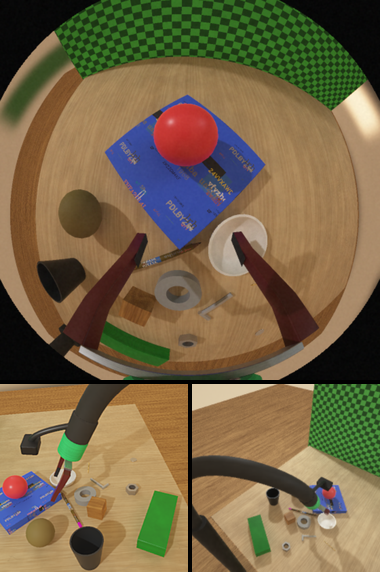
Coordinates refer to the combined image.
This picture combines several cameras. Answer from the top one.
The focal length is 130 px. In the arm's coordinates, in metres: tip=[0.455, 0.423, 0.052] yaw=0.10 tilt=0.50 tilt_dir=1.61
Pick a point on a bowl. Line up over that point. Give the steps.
Bowl: pixel (225, 248)
Going straight down, the gripper lands at: (189, 235)
Gap right in the image: about 0.051 m
Gap up in the image: about -0.024 m
Image right, in the arm's axes = (cos(yaw), sin(yaw)) = (cos(0.10), sin(0.10)) = (0.995, 0.100)
Image up, in the arm's axes = (-sin(yaw), cos(yaw)) = (-0.100, 0.995)
Move = gap right * image right + gap up * image up = 0.051 * (0.995, 0.100) + (-0.024) * (-0.100, 0.995) = (0.053, -0.019) m
New position = tip + move = (0.455, 0.423) + (0.053, -0.019) = (0.508, 0.404) m
Length of the move = sqrt(0.053^2 + (-0.019)^2) = 0.056 m
Already lined up (within 0.02 m)? 0.056 >= 0.02, so no
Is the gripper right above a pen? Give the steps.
Pen: pixel (167, 256)
Going straight down, the gripper lands at: (189, 235)
Gap right in the image: about -0.027 m
Gap up in the image: about -0.030 m
Image right, in the arm's axes = (cos(yaw), sin(yaw)) = (cos(0.10), sin(0.10)) = (0.995, 0.100)
Image up, in the arm's axes = (-sin(yaw), cos(yaw)) = (-0.100, 0.995)
Move = gap right * image right + gap up * image up = -0.027 * (0.995, 0.100) + (-0.030) * (-0.100, 0.995) = (-0.024, -0.033) m
New position = tip + move = (0.455, 0.423) + (-0.024, -0.033) = (0.431, 0.390) m
Length of the move = sqrt((-0.024)^2 + (-0.033)^2) = 0.041 m
Lined up (within 0.02 m)? 0.041 >= 0.02, so no
